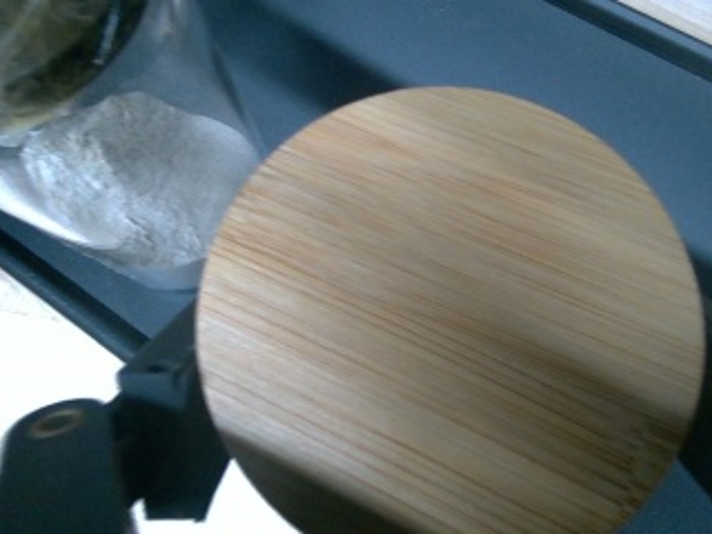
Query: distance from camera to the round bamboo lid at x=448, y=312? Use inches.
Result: The depth is 2.2 inches.
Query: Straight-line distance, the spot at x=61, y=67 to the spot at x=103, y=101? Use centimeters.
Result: That's roughly 0.9 centimeters.
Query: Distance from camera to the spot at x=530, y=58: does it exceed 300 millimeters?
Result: nope
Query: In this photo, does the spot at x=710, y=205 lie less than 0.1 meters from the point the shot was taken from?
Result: nope
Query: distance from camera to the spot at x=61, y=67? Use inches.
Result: Estimated at 2.9 inches.
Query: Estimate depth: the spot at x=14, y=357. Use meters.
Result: Maybe 0.174 meters.
